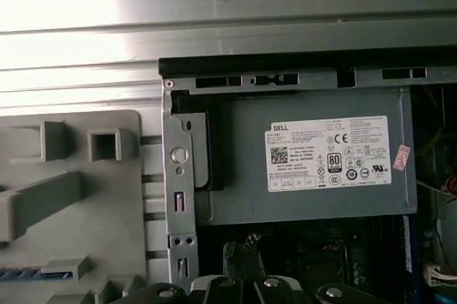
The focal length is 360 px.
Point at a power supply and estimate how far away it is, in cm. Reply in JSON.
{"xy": [310, 167], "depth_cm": 22.2}
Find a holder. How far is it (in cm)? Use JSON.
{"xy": [125, 195], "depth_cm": 37.0}
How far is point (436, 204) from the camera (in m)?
0.369
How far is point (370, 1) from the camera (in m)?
0.385
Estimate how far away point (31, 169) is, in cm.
36.8
